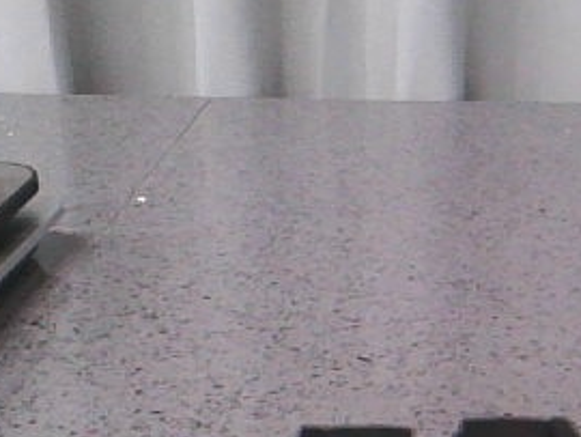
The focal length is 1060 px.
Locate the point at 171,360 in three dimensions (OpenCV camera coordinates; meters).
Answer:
(-0.042, 0.050, 0.383)

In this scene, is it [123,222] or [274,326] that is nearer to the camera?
[274,326]

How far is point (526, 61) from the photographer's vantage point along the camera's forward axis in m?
0.73

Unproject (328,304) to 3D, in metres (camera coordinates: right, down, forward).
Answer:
(0.015, 0.034, 0.424)

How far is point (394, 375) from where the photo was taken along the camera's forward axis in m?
0.37

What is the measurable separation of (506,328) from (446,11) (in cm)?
36.6

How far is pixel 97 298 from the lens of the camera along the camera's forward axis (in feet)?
1.42

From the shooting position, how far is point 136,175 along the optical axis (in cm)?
57.6

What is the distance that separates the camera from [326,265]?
458mm

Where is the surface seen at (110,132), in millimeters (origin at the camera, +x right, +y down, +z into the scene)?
(-107, -52, 653)

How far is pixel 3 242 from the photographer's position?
1.384ft

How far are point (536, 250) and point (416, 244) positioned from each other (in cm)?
5.5

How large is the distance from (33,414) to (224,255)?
0.14m

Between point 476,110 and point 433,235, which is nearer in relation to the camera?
point 433,235

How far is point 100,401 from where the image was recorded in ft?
1.18

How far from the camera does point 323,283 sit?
1.447ft

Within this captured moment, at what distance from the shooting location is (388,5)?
721 mm

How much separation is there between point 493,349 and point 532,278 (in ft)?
0.22

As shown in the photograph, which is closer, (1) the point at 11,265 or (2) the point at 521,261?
(1) the point at 11,265

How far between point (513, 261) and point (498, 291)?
0.107 feet

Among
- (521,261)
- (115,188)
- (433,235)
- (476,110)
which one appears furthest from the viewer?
(476,110)

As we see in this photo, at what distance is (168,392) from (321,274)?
109 millimetres

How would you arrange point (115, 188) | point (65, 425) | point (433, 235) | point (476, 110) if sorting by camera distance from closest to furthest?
1. point (65, 425)
2. point (433, 235)
3. point (115, 188)
4. point (476, 110)
